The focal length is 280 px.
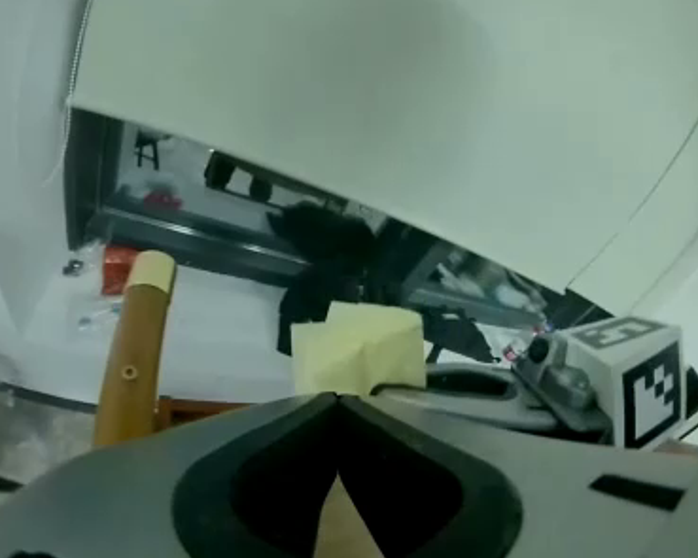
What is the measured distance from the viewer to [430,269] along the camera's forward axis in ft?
2.777

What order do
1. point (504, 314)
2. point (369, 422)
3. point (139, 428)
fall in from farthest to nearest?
point (504, 314), point (139, 428), point (369, 422)

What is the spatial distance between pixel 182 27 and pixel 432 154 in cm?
47.9

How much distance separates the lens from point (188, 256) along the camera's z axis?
2.142 ft

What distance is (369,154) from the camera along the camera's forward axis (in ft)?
1.611

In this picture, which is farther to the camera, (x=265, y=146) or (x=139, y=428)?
(x=265, y=146)

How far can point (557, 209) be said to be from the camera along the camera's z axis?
740mm

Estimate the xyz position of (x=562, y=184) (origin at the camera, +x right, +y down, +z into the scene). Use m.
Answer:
(0.604, -0.254, 0.676)

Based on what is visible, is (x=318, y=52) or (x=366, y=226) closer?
(x=318, y=52)

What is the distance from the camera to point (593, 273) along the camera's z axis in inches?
44.99

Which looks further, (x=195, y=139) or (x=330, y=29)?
(x=195, y=139)

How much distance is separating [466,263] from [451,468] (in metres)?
1.630

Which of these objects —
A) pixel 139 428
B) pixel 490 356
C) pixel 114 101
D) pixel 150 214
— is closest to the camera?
pixel 139 428

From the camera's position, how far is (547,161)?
1.986 feet

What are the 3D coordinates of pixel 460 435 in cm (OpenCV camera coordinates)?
(3.1, 4.4, 7.2)

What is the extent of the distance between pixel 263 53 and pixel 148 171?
0.752 meters

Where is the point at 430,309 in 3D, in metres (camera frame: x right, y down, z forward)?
(0.306, 0.116, 1.060)

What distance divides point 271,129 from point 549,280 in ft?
3.761

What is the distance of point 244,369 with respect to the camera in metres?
0.576

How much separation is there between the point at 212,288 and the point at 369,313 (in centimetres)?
61.1

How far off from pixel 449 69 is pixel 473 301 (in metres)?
1.142

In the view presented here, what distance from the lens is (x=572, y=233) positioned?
855mm

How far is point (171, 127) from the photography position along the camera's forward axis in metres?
0.366
